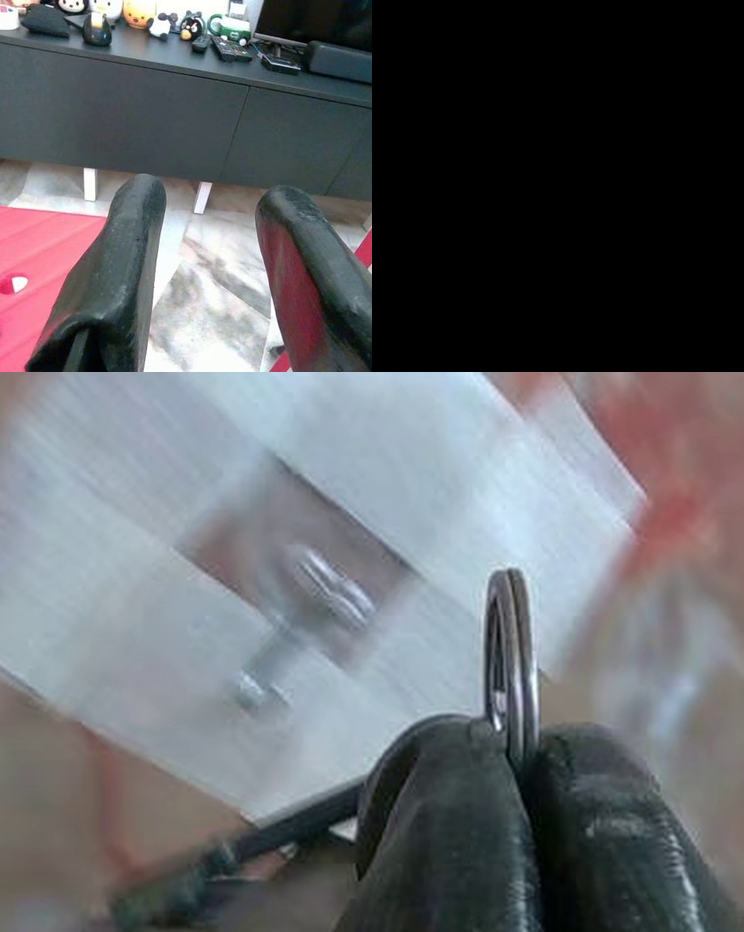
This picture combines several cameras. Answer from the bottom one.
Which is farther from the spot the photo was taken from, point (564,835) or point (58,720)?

point (58,720)

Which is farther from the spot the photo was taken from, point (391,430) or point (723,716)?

point (723,716)

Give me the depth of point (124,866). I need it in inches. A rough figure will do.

roughly 7 in

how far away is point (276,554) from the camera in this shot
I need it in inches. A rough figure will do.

roughly 6 in

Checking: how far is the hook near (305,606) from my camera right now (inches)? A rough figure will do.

roughly 6 in

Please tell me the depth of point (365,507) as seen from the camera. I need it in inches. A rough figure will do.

roughly 6 in

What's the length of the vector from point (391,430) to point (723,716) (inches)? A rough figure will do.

roughly 4 in

